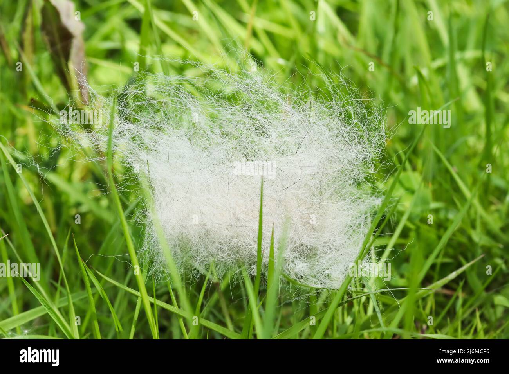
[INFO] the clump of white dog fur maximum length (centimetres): 12.3
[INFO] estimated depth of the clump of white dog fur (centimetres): 22.5
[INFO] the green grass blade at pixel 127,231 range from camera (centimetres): 19.4
